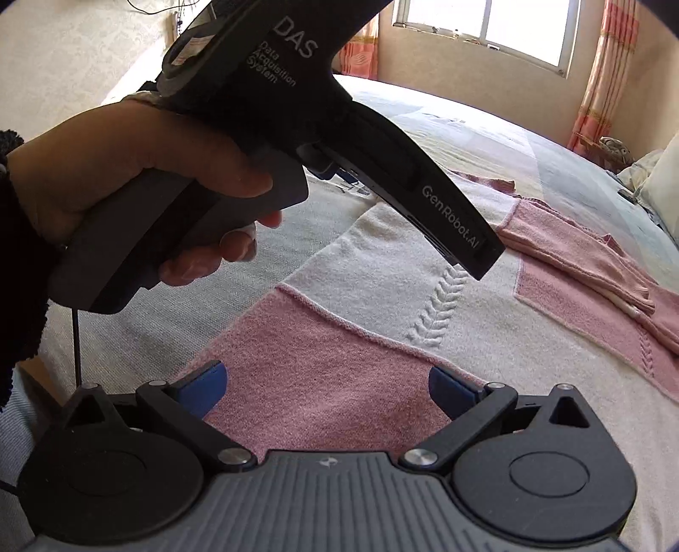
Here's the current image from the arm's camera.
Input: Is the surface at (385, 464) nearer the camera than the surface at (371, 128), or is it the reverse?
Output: surface at (385, 464)
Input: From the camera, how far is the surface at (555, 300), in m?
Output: 0.232
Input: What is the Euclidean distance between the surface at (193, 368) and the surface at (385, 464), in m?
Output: 0.142
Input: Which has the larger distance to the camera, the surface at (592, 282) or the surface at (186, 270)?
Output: surface at (592, 282)
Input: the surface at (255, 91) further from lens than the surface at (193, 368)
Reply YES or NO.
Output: NO
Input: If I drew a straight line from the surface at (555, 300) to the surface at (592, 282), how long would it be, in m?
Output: 0.083
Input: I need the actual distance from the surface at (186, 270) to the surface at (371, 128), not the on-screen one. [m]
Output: 0.095
